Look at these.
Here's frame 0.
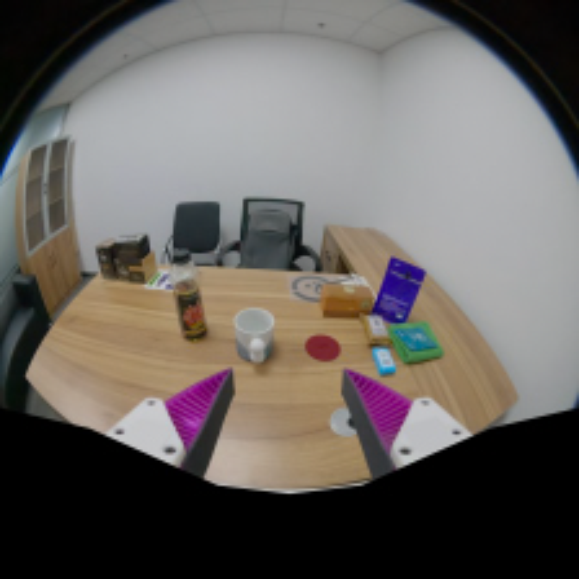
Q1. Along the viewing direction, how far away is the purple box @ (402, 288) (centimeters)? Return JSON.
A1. {"answer_cm": 63.1}

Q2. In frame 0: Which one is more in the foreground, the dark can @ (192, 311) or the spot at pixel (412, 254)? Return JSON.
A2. {"answer": "dark can @ (192, 311)"}

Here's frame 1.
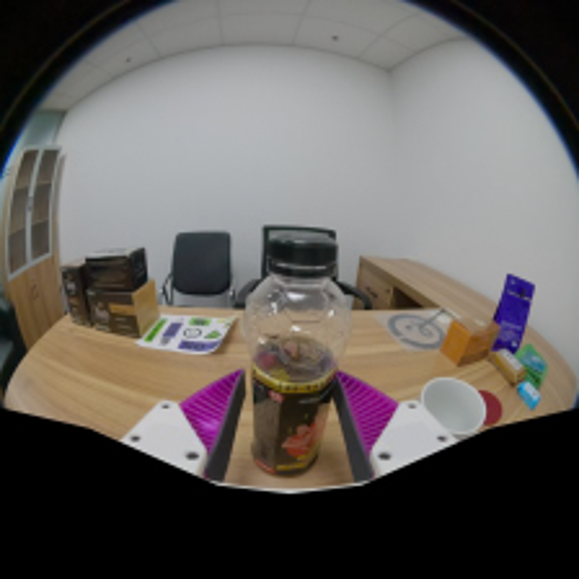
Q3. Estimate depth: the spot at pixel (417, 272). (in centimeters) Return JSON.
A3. {"answer_cm": 108.1}

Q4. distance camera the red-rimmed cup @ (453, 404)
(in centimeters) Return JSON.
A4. {"answer_cm": 18.7}

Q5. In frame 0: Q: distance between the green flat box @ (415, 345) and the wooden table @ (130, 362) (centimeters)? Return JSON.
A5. {"answer_cm": 74.3}

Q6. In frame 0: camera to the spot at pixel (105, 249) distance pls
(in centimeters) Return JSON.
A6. {"answer_cm": 63.0}

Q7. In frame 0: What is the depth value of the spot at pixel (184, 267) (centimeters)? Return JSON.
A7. {"answer_cm": 44.3}

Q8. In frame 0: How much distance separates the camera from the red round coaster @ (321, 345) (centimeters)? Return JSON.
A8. {"answer_cm": 57.1}

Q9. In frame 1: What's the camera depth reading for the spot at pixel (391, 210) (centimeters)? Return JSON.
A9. {"answer_cm": 159.8}

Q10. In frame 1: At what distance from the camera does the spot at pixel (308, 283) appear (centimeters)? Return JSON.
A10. {"answer_cm": 10.9}

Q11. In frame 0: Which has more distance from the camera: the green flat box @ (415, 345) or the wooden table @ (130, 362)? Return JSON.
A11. {"answer": "green flat box"}

